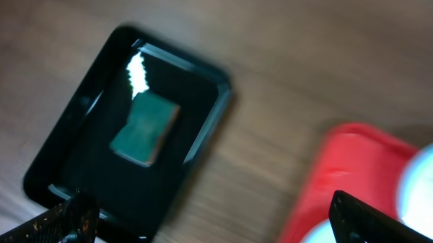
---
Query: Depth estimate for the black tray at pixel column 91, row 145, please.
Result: Around 34.3 centimetres.
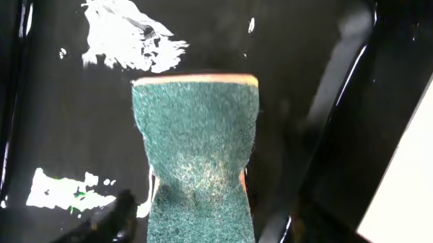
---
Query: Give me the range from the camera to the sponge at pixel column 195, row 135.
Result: Roughly 10.2 centimetres from the viewpoint.
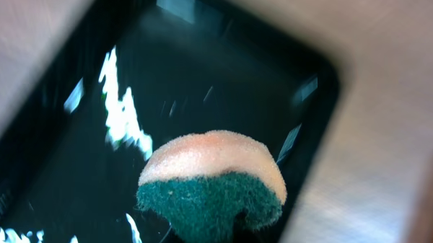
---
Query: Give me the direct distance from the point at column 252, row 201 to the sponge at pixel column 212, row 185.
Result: Roughly 1.5 centimetres in a straight line.
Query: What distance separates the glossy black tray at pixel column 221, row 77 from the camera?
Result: It's about 20.4 centimetres away.
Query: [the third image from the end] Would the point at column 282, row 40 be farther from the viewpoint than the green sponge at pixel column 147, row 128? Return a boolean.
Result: True
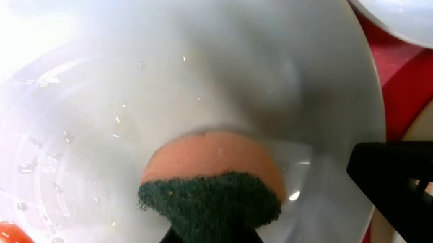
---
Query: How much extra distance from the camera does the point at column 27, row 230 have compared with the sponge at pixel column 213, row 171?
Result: It's 2.3 centimetres deeper.
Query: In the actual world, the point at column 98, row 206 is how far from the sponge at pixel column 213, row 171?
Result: approx 5.7 centimetres
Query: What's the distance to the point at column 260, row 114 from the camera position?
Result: Depth: 9.5 centimetres.
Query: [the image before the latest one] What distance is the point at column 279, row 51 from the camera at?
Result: The depth is 19.7 centimetres.
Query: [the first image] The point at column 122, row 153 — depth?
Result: The point at column 122, row 153 sits about 31.7 centimetres away.
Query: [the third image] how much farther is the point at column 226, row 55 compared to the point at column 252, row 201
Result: By about 13.7 centimetres.
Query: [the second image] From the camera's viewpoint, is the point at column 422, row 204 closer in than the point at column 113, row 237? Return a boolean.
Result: False
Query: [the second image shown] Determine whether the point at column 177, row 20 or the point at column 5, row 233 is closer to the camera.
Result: The point at column 177, row 20 is in front.
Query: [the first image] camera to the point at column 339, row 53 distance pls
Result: It's 37.8 centimetres away.
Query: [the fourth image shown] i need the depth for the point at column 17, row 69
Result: Approximately 7.5 centimetres.
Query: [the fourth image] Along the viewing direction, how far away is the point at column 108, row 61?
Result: Roughly 7.9 centimetres from the viewpoint.
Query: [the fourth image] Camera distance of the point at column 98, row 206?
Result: That's 9.1 centimetres.
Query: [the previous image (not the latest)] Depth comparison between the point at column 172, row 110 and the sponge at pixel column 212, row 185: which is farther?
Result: The point at column 172, row 110.
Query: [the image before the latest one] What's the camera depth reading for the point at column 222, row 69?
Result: It's about 20.5 centimetres away.
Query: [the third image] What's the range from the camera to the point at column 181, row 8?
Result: About 20.1 centimetres from the camera.
